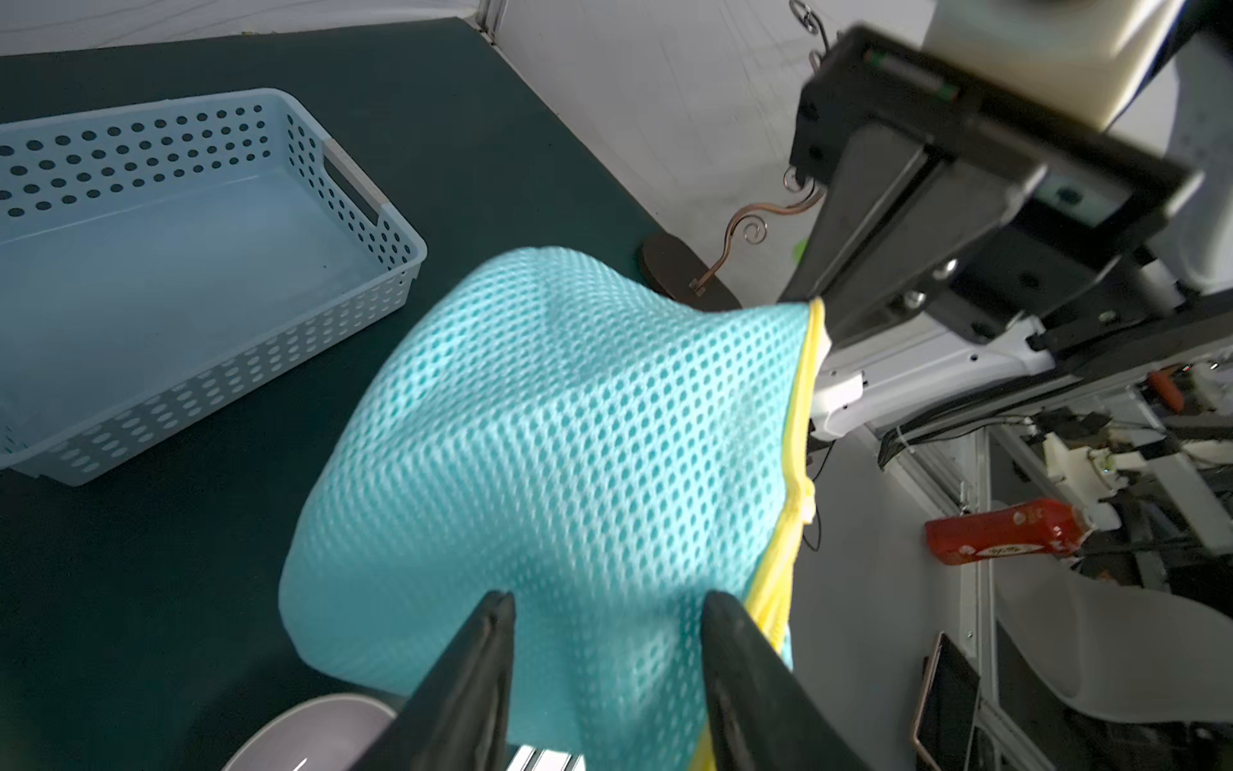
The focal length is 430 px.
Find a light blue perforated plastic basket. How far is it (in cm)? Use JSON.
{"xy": [203, 242], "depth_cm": 39.1}
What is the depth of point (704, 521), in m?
0.095
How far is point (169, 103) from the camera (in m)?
0.350
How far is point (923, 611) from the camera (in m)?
0.645
